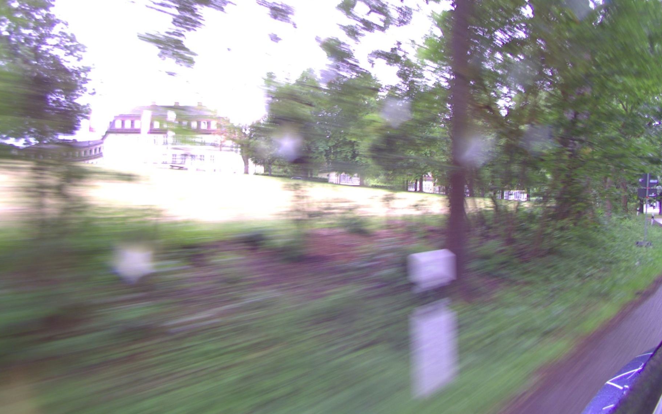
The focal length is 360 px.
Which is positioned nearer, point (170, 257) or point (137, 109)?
point (170, 257)

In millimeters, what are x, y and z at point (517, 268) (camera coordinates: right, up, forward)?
(3941, -1254, 7728)

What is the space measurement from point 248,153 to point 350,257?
306 cm

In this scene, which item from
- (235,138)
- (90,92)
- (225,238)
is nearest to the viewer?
(90,92)

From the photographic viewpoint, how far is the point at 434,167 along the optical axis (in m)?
5.81

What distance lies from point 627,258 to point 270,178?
397 inches

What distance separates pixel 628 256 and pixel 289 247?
32.6 feet

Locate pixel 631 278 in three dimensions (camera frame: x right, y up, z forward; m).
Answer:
(6.30, -1.44, 7.70)

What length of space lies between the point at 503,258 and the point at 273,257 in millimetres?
4860

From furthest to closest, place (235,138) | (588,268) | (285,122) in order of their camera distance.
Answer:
1. (588,268)
2. (285,122)
3. (235,138)

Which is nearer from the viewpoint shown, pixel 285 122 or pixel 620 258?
pixel 285 122

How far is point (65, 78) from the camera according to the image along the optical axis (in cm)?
308

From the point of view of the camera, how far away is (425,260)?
7314 mm

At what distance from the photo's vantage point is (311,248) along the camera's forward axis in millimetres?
6800

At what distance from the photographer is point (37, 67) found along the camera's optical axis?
2.99m

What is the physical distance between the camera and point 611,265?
32.0 feet

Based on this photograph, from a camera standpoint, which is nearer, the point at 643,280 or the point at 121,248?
the point at 121,248

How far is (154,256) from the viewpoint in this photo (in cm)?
483

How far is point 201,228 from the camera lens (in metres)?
7.54

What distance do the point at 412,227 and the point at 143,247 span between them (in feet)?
20.5

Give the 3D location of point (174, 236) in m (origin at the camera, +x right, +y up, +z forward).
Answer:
(-2.67, -0.48, 6.13)

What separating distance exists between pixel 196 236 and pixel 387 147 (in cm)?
542

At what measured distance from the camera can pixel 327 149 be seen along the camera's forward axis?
181 feet
